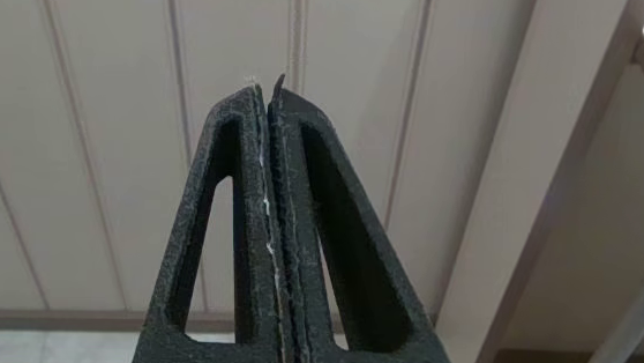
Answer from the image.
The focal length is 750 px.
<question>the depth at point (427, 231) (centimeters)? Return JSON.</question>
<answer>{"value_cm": 101.5}</answer>
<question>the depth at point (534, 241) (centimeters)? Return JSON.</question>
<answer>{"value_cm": 73.3}</answer>
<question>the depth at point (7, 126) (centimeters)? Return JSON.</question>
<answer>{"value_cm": 82.2}</answer>
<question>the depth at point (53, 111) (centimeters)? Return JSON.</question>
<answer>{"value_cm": 80.9}</answer>
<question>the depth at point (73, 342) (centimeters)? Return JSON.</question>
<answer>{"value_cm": 114.0}</answer>
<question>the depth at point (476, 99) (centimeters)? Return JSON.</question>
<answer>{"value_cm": 83.7}</answer>
